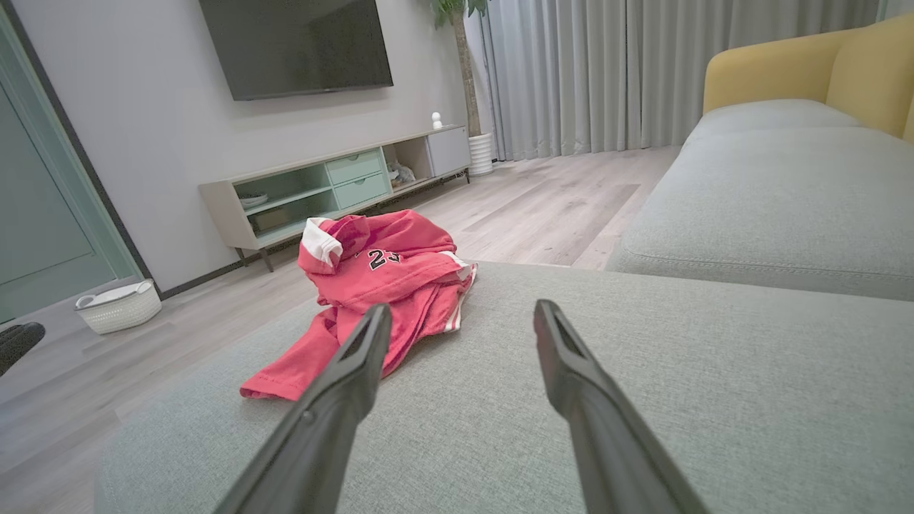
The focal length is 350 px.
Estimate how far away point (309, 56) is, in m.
2.176
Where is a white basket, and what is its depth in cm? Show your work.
Position in the image: (118, 308)
Edges: (113, 288), (124, 330)
Span in pixels = sqrt((124 - 113)**2 + (330 - 288)**2) = 43 px
Physical span ~ 20.1 cm
Depth = focal length * physical span / span in pixels = 350 * 20.1 / 43 = 163.6 cm
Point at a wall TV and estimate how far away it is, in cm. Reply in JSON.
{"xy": [300, 43], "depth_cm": 211.5}
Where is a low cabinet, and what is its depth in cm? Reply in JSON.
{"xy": [335, 185], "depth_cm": 215.5}
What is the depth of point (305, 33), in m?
2.135
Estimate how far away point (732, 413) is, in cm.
20.9
